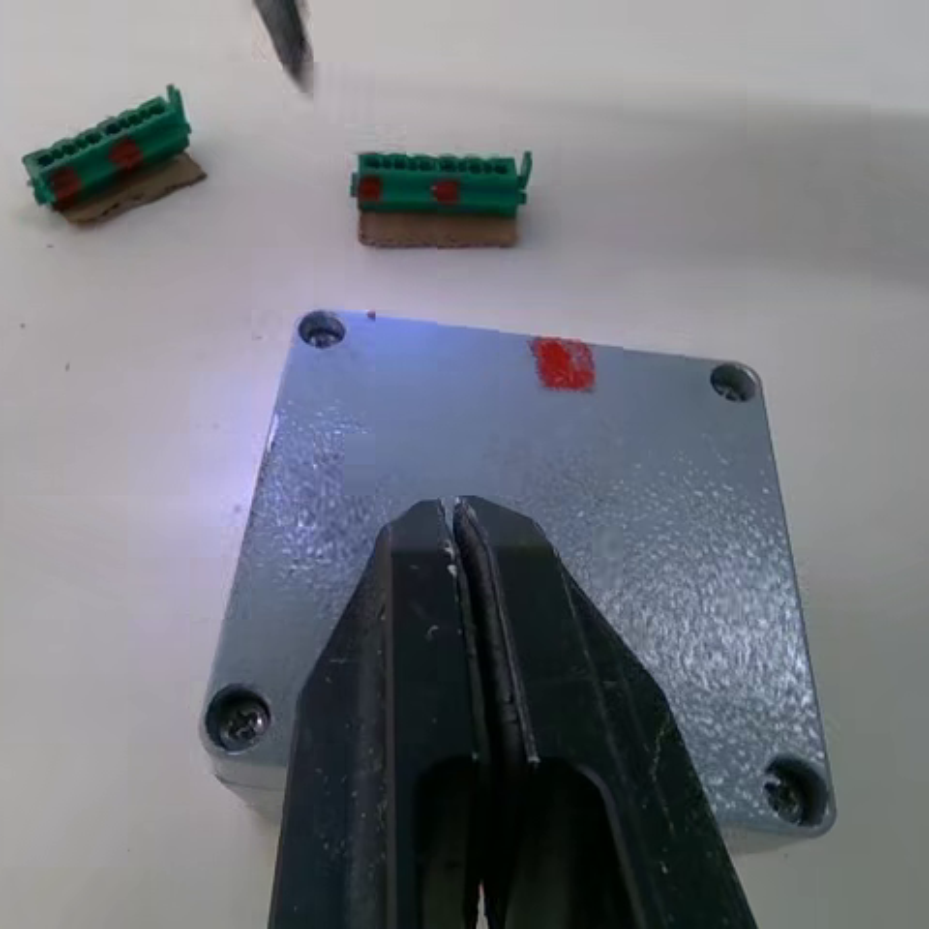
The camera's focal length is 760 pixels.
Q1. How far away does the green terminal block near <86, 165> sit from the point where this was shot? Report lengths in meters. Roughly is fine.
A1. 0.19 m.

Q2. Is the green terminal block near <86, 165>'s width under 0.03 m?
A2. Yes.

